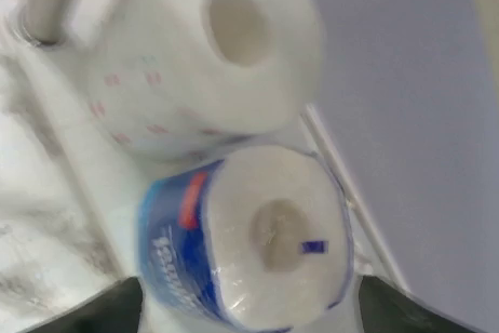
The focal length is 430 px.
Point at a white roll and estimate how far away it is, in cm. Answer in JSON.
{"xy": [206, 57], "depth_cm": 20.9}
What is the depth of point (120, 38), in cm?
21.8
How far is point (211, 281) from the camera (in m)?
0.215
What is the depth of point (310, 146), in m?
0.393
